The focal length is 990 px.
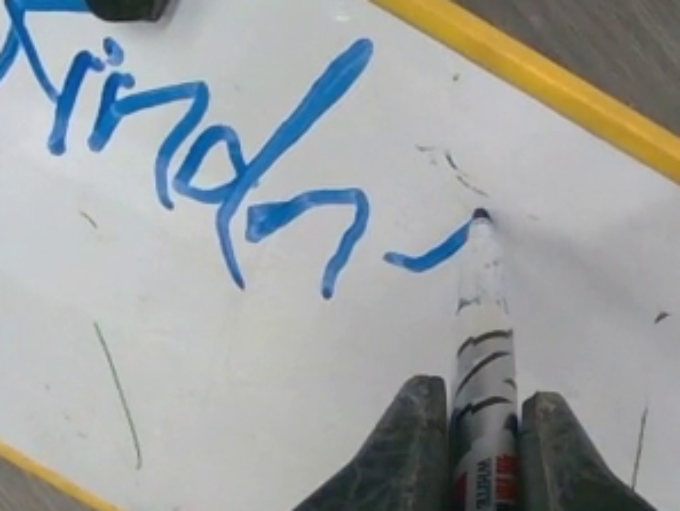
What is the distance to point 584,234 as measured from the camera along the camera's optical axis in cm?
18.5

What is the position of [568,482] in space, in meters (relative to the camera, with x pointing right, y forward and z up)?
(0.024, 0.101, -0.024)

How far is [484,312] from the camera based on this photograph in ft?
0.512

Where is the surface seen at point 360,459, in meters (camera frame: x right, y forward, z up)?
(0.003, 0.113, -0.023)

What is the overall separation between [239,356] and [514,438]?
0.127 meters

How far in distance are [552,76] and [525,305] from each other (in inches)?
2.06

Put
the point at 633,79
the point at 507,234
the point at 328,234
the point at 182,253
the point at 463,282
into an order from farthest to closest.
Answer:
1. the point at 633,79
2. the point at 182,253
3. the point at 328,234
4. the point at 507,234
5. the point at 463,282

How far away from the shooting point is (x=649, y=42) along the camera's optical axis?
0.365 metres

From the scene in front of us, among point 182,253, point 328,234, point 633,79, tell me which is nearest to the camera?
point 328,234

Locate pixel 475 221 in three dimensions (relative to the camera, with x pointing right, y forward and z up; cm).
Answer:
(2.6, 18.9, 0.7)

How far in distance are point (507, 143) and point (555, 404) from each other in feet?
0.209

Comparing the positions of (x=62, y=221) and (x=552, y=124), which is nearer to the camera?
(x=552, y=124)

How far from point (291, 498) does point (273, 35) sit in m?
0.137

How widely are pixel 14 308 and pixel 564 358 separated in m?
0.150

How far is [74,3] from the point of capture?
0.683ft

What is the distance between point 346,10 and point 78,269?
11.0 centimetres

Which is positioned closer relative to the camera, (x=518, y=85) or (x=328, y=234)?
(x=518, y=85)

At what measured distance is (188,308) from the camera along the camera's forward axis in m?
0.247

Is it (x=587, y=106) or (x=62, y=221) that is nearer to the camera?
(x=587, y=106)

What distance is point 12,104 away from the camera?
0.233 m

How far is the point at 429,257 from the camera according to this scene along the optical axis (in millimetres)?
205

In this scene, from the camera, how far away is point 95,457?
304 millimetres

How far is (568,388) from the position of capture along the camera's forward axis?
209 millimetres
